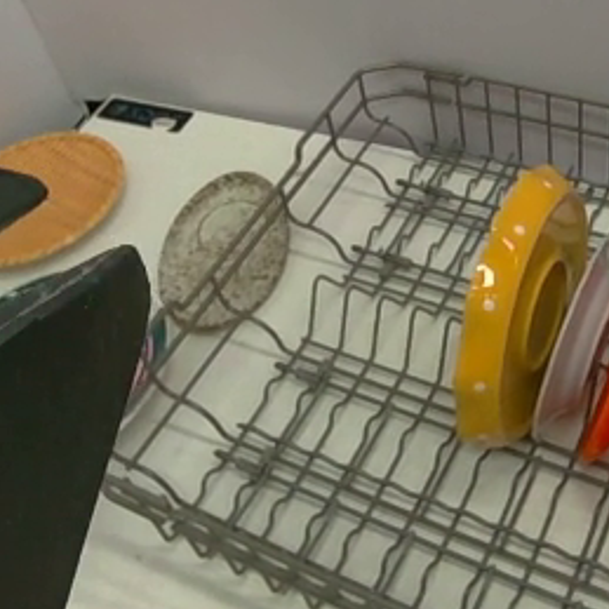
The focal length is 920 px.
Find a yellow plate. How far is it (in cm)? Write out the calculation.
Location: (530, 266)
Edge pixels: (471, 440), (560, 175)
Span in the image = √((560 − 471)² + (440 − 175)²) = 280 px
Real span ≈ 17.7 cm
Distance = focal length × real span ÷ span in the image = 920 × 17.7 ÷ 280 = 58.2 cm
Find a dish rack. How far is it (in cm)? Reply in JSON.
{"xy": [290, 447], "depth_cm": 67.5}
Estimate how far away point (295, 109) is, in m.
0.941
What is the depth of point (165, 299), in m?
0.793
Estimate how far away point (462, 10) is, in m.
0.776
